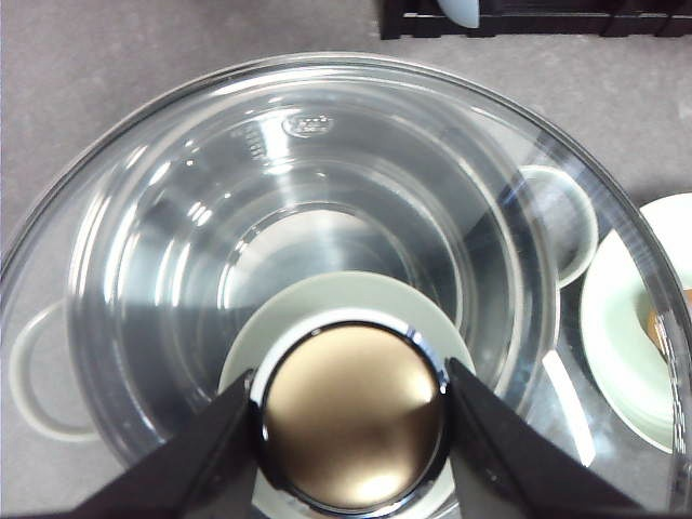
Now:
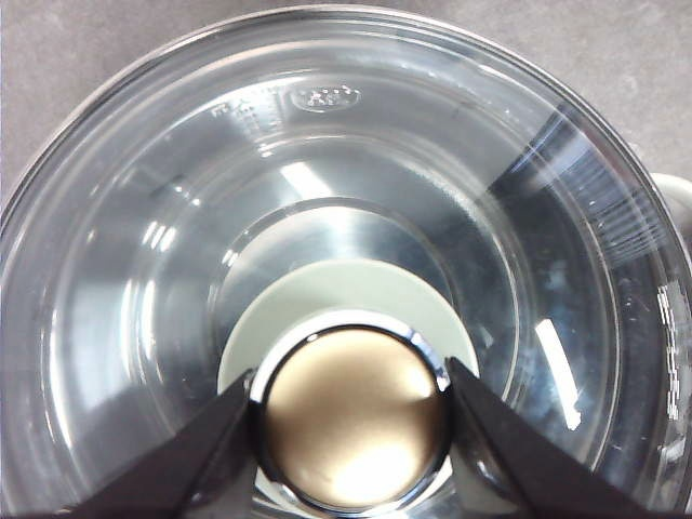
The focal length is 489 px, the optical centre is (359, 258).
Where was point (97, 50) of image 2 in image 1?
[132, 102]
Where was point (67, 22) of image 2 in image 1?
[108, 82]
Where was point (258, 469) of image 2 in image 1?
on the gripper
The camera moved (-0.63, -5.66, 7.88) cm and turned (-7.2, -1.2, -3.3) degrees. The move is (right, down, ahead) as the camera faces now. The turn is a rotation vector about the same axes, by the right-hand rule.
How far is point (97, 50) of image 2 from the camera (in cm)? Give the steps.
In image 1: (132, 102)
Lens distortion: small
With the camera's turn undone = (132, 102) rotated by (7.2, 1.2, 3.3) degrees = (145, 20)
Shift in x = 145 − 97 = 48 px
Pixels from centre = 145 − 359 = -214 px
Depth = (focal length × move right − pixels from centre × move ahead) / shift = (489 × (-0.63) − (-214) × 7.88) / 48 = (-308.07 − (-1686.32)) / 48 = 1378.25 / 48 = 28.7 cm
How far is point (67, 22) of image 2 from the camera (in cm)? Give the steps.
In image 1: (108, 82)
Lens distortion: small
With the camera's turn undone = (108, 82) rotated by (7.2, 1.2, 3.3) degrees = (120, -4)
Shift in x = 120 − 67 = 53 px
Pixels from centre = 120 − 359 = -239 px
Depth = (focal length × move right − pixels from centre × move ahead) / shift = (489 × (-0.63) − (-239) × 7.88) / 53 = (-308.07 − (-1883.32)) / 53 = 1575.25 / 53 = 29.7 cm
